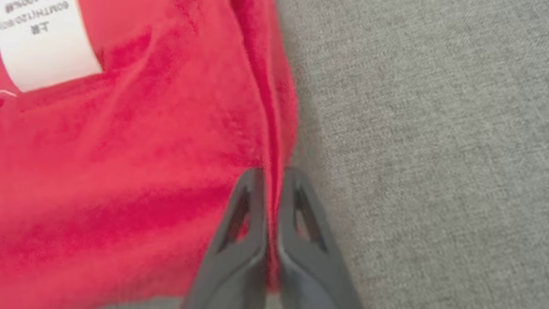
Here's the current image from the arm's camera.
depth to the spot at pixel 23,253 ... 141 millimetres
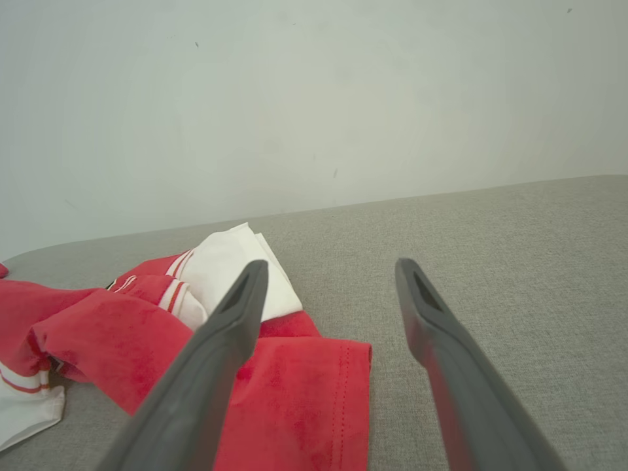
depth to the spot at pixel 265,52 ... 501 millimetres
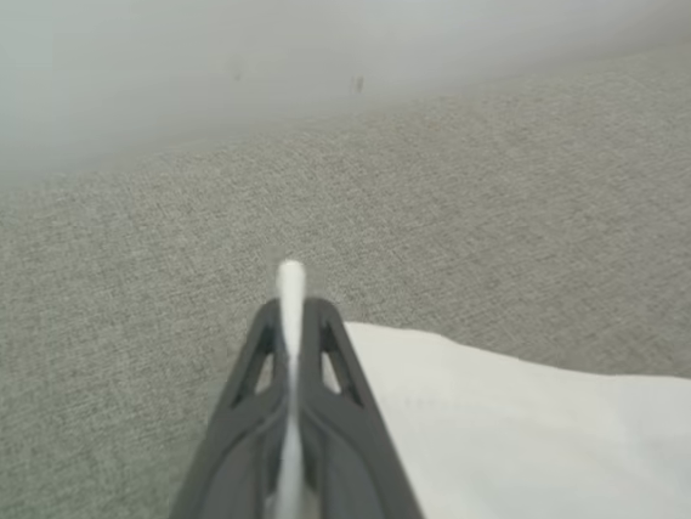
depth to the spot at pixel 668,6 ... 477 millimetres
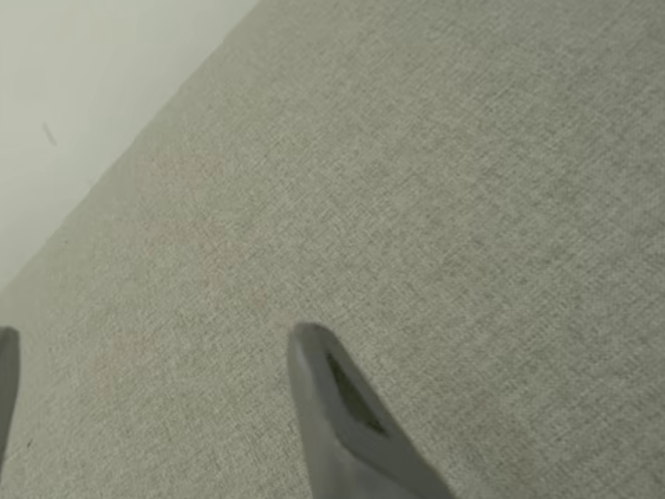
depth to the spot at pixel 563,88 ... 208 millimetres
